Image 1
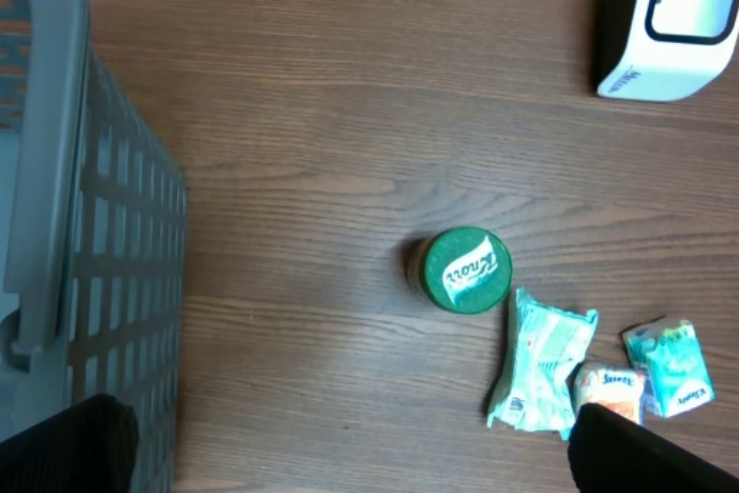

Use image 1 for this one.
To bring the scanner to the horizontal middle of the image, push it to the left.
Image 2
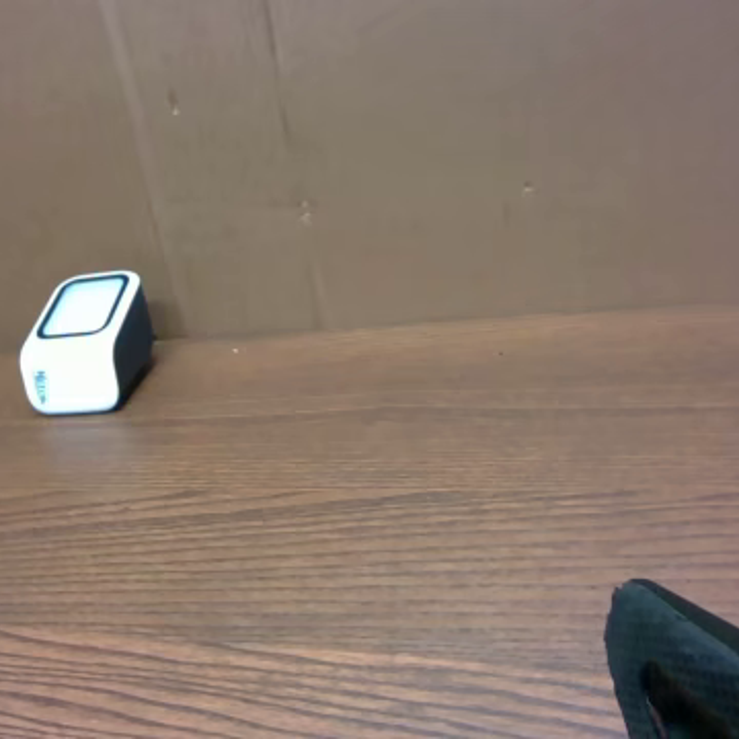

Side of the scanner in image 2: left.
